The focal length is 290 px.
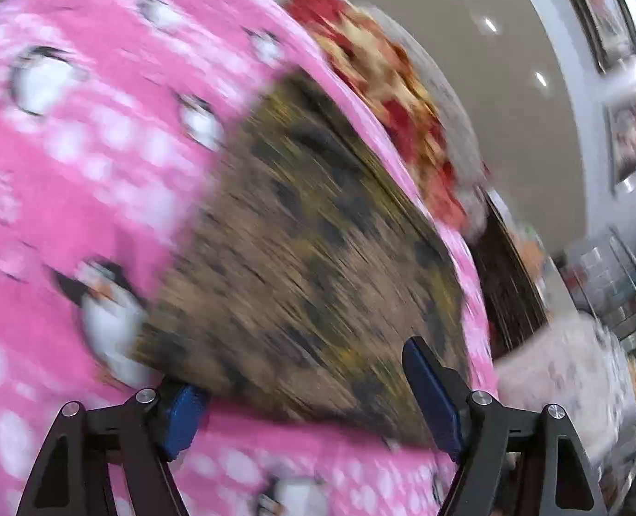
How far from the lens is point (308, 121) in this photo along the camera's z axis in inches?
9.71

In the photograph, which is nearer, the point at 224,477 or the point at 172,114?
the point at 224,477

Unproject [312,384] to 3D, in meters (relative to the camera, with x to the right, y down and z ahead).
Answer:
(-0.003, 0.067, 0.142)

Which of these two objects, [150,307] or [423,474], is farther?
[423,474]

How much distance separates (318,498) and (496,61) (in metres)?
1.58

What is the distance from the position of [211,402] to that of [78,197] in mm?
106

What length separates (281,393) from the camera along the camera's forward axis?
12.5cm

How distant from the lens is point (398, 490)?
0.526 feet

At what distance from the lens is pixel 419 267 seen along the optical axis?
347 millimetres

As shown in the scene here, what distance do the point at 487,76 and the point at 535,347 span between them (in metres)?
1.21

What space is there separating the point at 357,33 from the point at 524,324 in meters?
1.32

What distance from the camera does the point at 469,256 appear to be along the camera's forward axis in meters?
0.75

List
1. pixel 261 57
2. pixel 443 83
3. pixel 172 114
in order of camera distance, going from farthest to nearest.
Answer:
1. pixel 443 83
2. pixel 261 57
3. pixel 172 114

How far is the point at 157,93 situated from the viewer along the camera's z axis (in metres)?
0.14

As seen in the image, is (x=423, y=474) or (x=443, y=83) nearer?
(x=423, y=474)

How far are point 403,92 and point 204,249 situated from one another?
0.86 metres

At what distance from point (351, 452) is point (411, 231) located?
279mm

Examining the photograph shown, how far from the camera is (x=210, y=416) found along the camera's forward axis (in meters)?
0.10

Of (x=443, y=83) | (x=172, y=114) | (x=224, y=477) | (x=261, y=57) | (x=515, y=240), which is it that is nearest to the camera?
(x=224, y=477)

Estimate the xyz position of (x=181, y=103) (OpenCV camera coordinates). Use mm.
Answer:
(-91, -105, 155)

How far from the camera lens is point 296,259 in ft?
0.60

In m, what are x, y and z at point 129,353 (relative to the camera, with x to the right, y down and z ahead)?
(-0.070, 0.035, 0.085)

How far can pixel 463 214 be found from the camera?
1.11 metres
